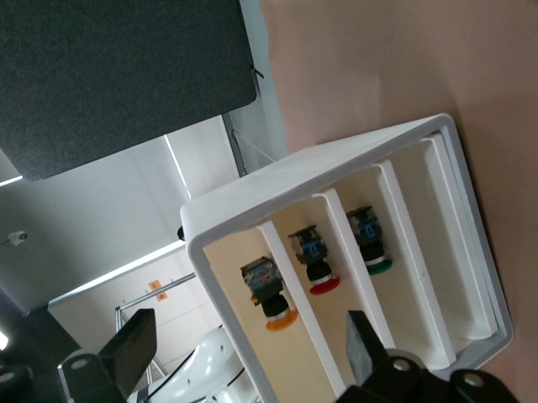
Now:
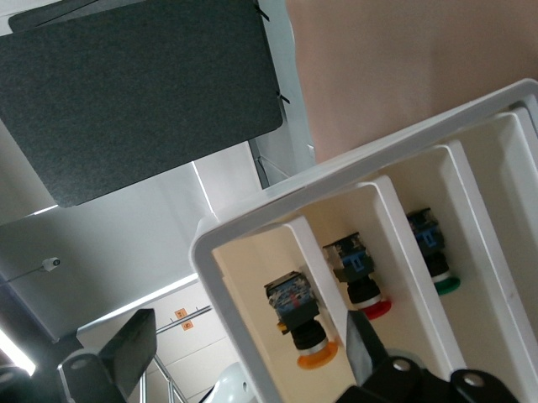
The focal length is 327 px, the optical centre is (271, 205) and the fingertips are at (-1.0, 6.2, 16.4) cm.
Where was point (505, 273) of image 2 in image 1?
[420, 258]
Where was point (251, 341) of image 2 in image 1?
[232, 312]
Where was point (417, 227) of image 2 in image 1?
[361, 221]
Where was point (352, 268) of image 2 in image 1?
[310, 254]
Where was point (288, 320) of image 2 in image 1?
[259, 295]
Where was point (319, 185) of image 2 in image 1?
[281, 198]
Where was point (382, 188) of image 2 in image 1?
[330, 198]
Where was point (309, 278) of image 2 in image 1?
[275, 263]
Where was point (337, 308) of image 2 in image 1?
[295, 287]
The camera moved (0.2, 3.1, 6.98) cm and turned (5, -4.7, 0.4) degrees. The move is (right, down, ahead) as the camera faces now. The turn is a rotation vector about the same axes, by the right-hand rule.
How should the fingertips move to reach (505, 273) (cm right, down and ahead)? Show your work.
Match in image 1: (420, 258)
Lens distortion: small
With the camera's turn undone = (420, 258) rotated by (-5, 4.7, -0.4) degrees = (457, 290)
Disparity in x = 457 - 505 = -48 px
Pixels from centre = 457 - 271 = 186 px
Depth = (focal length · move right - pixels from centre · move ahead) / disparity = (327 · 0.2 - 186 · 6.98) / (-48) = (65.4 - 1298.28) / (-48) = -1232.88 / (-48) = 25.7 cm
Right of the camera ≈ 18.7 cm
Down from the camera ≈ 5.4 cm
From the fingertips = (right, down, depth) - fingertips = (18.7, 5.4, 25.7) - (-1.0, 6.2, 16.4) = (19.7, -0.8, 9.3) cm
Is that point where the fingertips would close? no
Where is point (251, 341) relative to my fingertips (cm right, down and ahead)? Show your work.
Match in image 1: (232, 312)
Lens distortion: small
With the camera's turn undone = (232, 312) rotated by (-5, 4.7, -0.4) degrees = (259, 344)
Disparity in x = 259 - 251 = 8 px, too small to triangulate
Depth ≈ 20.1 cm
Right of the camera = (x - centre x) · depth / focal length = (251 - 271) · 20.1 / 327 = -1.2 cm
Down from the camera = (y - centre y) · depth / focal length = (341 - 205) · 20.1 / 327 = 8.4 cm
From the fingertips = (right, down, depth) - fingertips = (-1.2, 8.4, 20.1) - (-1.0, 6.2, 16.4) = (-0.2, 2.2, 3.7) cm
Is that point where the fingertips would close? no
